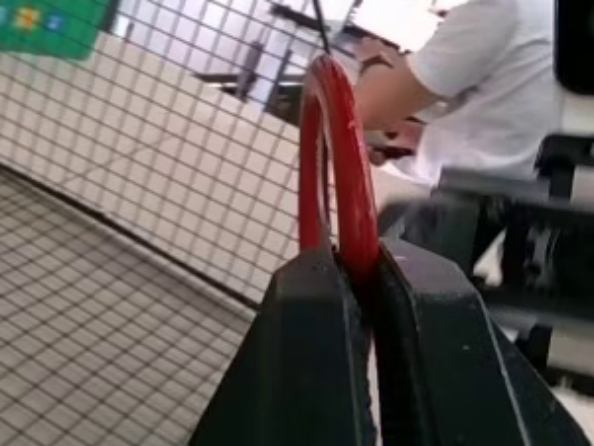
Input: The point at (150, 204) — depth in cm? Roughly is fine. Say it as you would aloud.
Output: fifty centimetres
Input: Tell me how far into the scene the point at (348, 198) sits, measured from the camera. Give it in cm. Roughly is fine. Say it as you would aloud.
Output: nine centimetres
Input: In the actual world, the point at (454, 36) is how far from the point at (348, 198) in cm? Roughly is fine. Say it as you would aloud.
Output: one hundred eleven centimetres
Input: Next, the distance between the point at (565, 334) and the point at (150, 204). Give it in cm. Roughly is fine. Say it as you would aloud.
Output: thirty-seven centimetres
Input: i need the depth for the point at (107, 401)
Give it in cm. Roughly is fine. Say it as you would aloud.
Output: thirty-two centimetres
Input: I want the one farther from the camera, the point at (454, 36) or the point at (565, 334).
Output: the point at (454, 36)
